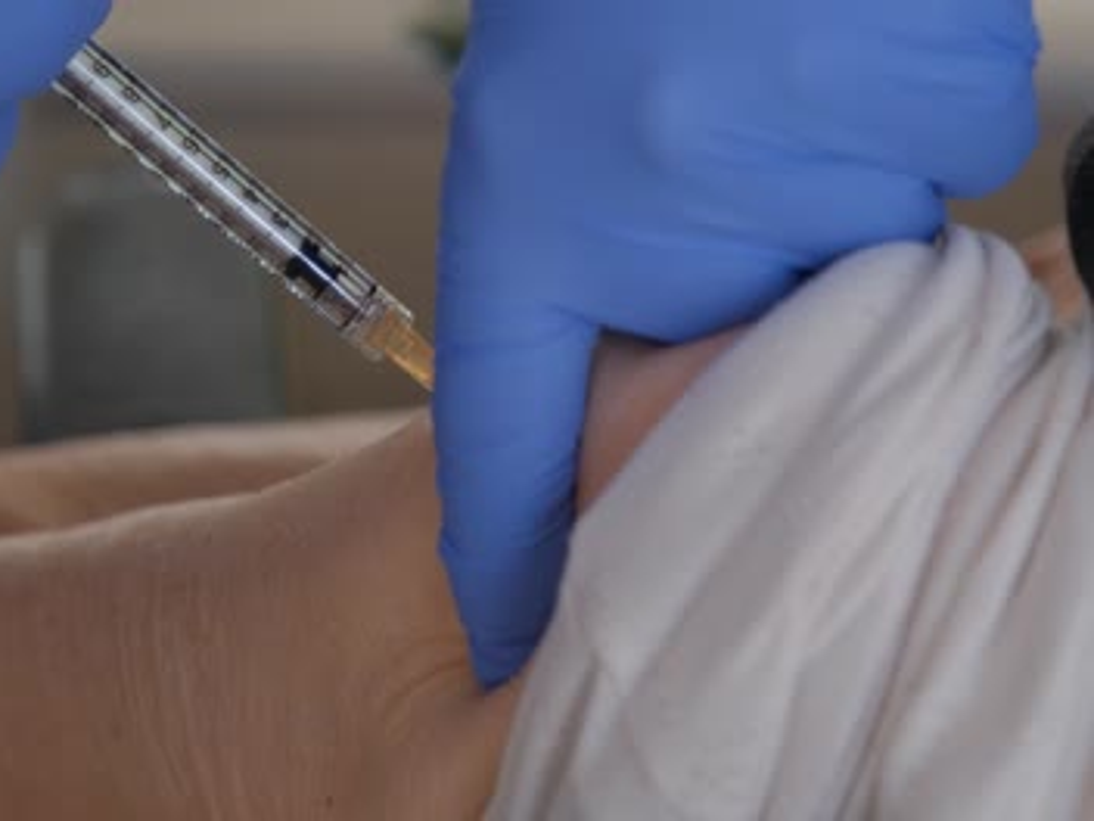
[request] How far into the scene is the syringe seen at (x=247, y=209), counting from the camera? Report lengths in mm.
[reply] 316 mm, roughly.
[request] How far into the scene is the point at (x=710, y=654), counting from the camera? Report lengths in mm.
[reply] 249 mm, roughly.
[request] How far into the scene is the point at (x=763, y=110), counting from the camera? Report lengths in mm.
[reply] 259 mm, roughly.
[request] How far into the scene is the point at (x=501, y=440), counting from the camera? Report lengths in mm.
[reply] 274 mm, roughly.
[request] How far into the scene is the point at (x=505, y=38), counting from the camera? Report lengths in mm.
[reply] 265 mm, roughly.
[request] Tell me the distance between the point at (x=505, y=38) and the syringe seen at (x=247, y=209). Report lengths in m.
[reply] The distance is about 0.060 m.
